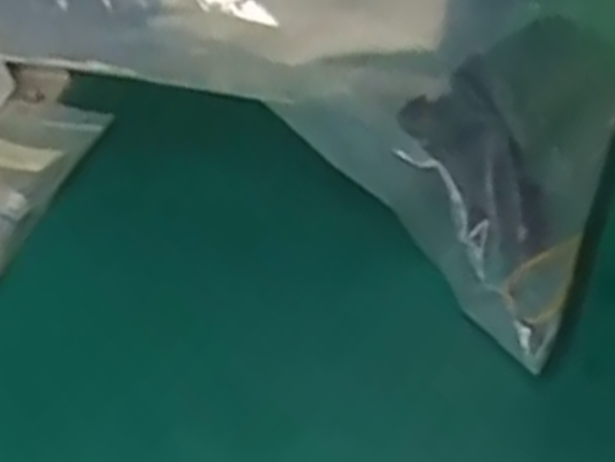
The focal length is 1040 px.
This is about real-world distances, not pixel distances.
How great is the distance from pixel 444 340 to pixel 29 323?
186mm

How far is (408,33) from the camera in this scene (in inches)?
23.84

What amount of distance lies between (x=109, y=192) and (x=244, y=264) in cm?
9.2

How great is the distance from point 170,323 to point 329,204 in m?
0.091

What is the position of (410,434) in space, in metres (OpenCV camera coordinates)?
(0.041, 0.081, 0.418)

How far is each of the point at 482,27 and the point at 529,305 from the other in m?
0.212

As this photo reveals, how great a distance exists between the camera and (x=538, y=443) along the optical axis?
40.3 cm

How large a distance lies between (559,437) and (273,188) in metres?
0.174

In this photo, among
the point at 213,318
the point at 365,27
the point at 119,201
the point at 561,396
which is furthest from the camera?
the point at 365,27

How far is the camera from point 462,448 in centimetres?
41.0

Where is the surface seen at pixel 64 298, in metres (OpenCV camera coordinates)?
(-0.112, 0.031, 0.476)

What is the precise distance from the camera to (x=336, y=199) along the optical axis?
48.0 cm

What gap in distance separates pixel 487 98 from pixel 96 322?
0.200 meters

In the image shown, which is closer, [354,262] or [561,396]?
[561,396]

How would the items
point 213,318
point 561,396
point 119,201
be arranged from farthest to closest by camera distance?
point 119,201 → point 213,318 → point 561,396

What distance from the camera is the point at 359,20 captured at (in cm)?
62.0

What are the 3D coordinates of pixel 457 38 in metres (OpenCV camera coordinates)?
(0.085, -0.109, 0.595)

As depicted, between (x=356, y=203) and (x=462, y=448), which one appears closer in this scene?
(x=462, y=448)

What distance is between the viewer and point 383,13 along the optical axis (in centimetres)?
60.9

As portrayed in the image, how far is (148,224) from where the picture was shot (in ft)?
1.629

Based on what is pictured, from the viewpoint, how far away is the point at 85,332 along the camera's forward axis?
18.15 inches

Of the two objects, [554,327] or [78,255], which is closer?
[554,327]

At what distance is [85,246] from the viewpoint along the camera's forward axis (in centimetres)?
49.6
